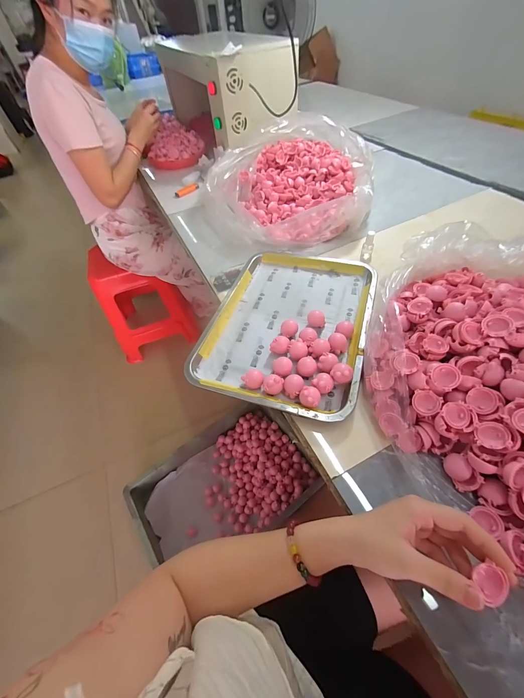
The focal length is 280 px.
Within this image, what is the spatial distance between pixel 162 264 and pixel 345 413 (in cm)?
100.3

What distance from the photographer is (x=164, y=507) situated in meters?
0.989

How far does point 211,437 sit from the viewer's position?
1.121 metres

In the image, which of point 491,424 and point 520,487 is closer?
point 520,487

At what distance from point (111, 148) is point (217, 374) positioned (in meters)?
0.877

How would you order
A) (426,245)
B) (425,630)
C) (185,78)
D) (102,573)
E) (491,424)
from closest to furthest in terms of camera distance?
(425,630), (491,424), (426,245), (102,573), (185,78)

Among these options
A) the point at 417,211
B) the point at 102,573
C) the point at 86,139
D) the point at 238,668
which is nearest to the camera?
the point at 238,668

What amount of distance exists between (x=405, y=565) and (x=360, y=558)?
0.129 ft

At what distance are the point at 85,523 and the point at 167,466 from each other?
0.360 m

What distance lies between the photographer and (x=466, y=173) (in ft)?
2.603

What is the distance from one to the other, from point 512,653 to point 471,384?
24.0 centimetres

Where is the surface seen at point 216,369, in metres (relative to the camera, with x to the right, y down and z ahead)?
(-0.075, 0.033, 0.456)

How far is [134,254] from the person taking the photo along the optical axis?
3.454ft

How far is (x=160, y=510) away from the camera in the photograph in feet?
3.221

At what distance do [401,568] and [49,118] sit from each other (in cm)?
114.5

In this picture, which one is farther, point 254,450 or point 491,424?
point 254,450

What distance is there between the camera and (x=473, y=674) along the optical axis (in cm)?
23.9

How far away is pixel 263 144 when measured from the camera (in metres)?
0.808

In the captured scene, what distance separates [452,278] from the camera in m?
0.439

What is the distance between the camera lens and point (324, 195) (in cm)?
71.2

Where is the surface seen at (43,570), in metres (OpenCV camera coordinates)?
(-0.729, 0.739, 0.935)

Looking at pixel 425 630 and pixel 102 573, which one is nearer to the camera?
pixel 425 630

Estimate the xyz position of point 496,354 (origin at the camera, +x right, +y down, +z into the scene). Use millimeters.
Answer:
(273, 6, 326)
